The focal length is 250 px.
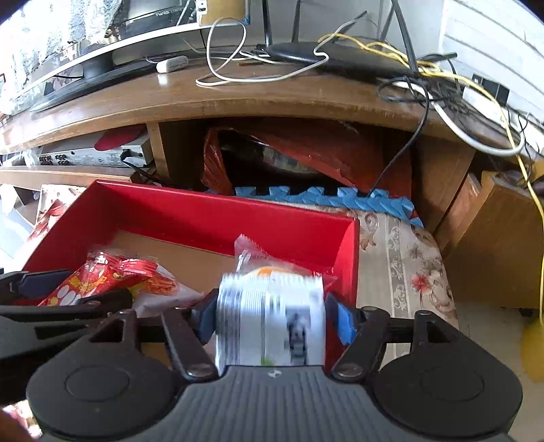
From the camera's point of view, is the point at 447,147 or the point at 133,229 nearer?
the point at 133,229

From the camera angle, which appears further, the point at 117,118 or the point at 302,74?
the point at 302,74

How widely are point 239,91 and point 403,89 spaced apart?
0.666 feet

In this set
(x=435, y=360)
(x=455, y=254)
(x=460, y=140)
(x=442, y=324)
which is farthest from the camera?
(x=455, y=254)

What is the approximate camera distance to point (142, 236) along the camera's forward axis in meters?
0.268

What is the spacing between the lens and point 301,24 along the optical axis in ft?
1.397

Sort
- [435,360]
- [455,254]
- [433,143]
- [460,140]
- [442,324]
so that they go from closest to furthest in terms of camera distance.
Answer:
[435,360], [442,324], [460,140], [455,254], [433,143]

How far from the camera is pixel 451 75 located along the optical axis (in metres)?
0.250

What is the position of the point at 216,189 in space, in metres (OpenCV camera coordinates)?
(-0.080, -0.064, 0.340)

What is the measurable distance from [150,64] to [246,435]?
1.905 feet

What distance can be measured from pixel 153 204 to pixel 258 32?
0.539 meters

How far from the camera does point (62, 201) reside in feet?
1.016

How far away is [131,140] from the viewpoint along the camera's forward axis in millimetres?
302

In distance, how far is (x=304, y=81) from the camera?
260 mm

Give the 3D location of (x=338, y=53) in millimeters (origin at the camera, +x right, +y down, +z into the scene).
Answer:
(95, -275, 299)

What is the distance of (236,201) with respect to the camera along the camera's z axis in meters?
0.208

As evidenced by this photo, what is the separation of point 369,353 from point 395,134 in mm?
465

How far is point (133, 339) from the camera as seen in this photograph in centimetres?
6.3

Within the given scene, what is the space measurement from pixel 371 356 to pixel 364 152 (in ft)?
1.103

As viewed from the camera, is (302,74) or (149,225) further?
(302,74)

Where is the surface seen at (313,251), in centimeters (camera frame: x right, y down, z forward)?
(3.5, 1.3, 22.6)

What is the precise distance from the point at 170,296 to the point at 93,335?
0.129 metres

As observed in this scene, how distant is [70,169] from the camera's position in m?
0.292
